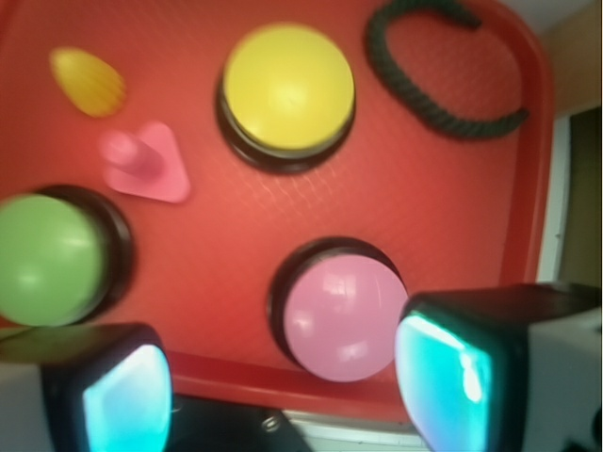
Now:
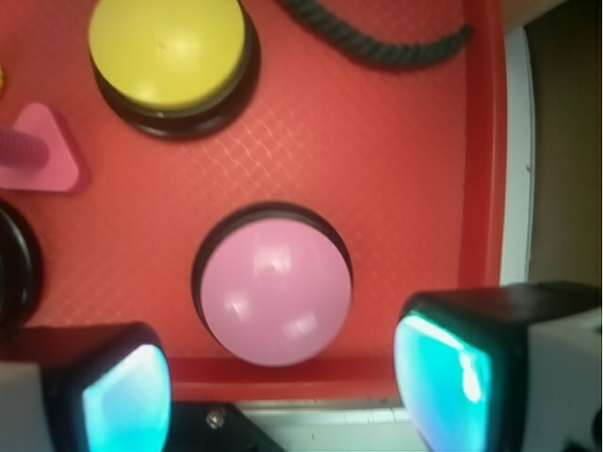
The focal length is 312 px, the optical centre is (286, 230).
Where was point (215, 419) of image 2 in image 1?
[271, 424]
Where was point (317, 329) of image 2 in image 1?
[378, 352]
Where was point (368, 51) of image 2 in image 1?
[443, 122]
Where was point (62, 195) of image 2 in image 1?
[164, 204]
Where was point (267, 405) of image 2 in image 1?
[316, 416]
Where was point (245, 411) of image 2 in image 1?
[294, 420]
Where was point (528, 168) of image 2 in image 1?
[557, 235]
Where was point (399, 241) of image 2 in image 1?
[446, 285]
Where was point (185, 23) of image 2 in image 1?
[308, 82]
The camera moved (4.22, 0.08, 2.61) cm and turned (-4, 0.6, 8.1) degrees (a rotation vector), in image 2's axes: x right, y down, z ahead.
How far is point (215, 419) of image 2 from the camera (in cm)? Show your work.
Match in image 1: (271, 424)
Lens distortion: too large to triangulate
Estimated depth ~ 16.2 cm
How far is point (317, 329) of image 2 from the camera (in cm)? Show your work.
Match in image 1: (378, 352)
Lens distortion: small
With the camera's turn undone = (378, 352) rotated by (4, -0.6, -8.1) degrees = (387, 314)
Disparity in x = 387 - 317 = 70 px
Pixels from centre = 387 - 286 = 101 px
Depth = (focal length * move right - pixels from centre * move ahead) / disparity = (312 * 4.22 - 101 * 2.61) / 70 = (1316.64 - 263.61) / 70 = 1053.03 / 70 = 15.0 cm
